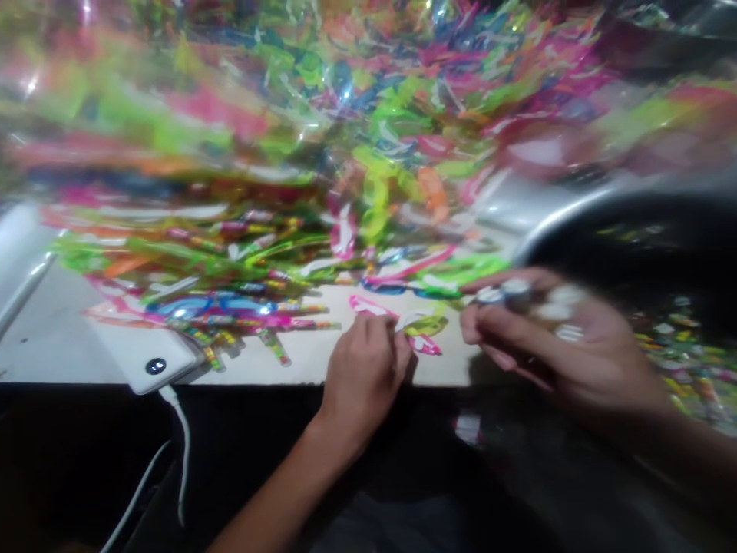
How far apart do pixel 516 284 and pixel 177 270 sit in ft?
0.991

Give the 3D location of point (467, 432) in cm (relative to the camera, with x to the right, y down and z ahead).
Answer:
(22.5, 47.6, 56.8)

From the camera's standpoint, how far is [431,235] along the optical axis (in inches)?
13.64

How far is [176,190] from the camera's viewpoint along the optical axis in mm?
225

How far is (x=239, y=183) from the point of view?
237 millimetres

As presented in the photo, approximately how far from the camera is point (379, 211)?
1.020ft

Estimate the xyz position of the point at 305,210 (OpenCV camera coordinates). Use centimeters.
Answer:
(-7.7, -10.5, 29.0)

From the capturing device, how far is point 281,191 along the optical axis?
0.884ft

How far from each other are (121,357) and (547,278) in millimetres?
391

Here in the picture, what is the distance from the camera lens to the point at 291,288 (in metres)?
0.299

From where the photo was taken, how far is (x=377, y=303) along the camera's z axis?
0.321 m

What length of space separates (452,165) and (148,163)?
1.419 feet

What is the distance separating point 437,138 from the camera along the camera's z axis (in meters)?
0.460

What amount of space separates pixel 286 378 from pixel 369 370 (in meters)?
0.120

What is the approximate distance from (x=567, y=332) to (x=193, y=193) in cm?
33.7

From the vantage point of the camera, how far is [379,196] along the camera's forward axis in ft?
1.015

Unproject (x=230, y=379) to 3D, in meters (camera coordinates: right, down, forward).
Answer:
(-0.159, 0.157, 0.268)
